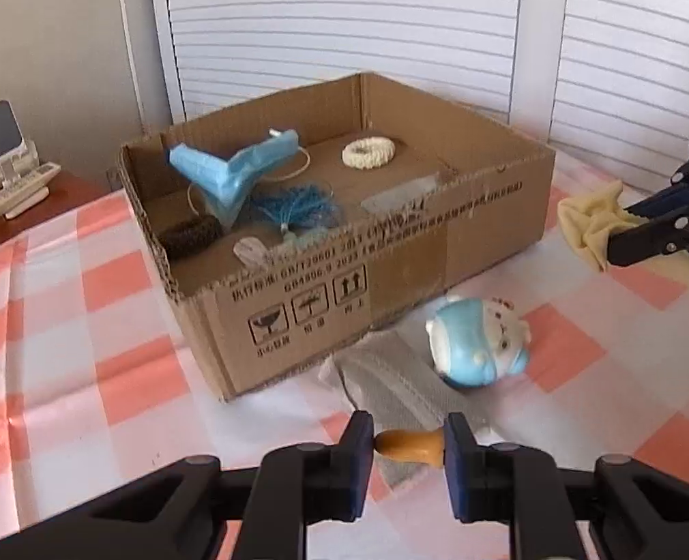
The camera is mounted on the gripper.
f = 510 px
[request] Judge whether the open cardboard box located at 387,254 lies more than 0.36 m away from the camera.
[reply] Nope
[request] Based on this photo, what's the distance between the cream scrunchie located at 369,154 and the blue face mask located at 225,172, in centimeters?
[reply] Approx. 13.7 cm
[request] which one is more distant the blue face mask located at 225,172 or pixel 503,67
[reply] Pixel 503,67
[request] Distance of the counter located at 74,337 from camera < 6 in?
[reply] Nope
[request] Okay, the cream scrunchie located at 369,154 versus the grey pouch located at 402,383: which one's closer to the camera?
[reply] The grey pouch
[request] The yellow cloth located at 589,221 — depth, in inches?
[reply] Approx. 9.5 in
